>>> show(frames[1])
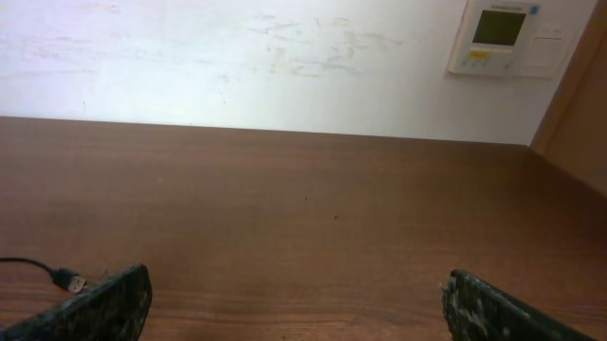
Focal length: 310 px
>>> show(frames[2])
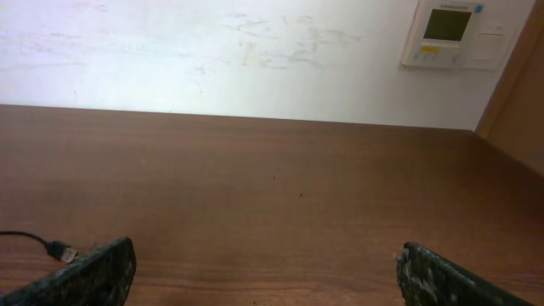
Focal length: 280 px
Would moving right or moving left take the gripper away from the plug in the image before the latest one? Right
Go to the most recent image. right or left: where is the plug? Left
